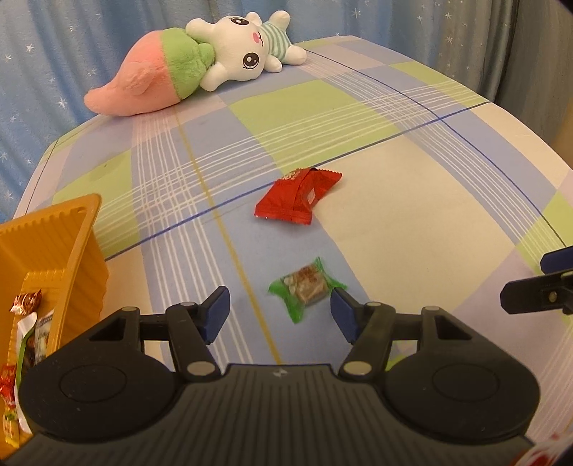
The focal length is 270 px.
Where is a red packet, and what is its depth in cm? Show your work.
Location: (291, 199)
Edge pixels: (277, 180), (313, 205)
Size in pixels = sqrt((313 - 277)^2 + (205 - 180)^2) = 44 px
True size ≈ 3.5 cm
Distance = focal length * true size / size in pixels = 270 * 3.5 / 44 = 21.5 cm
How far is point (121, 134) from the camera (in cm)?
35.7
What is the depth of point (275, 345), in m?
0.158
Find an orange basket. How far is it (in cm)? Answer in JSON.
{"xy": [50, 251], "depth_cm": 19.4}
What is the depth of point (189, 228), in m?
0.223
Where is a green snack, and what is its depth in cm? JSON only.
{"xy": [307, 285], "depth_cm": 16.6}
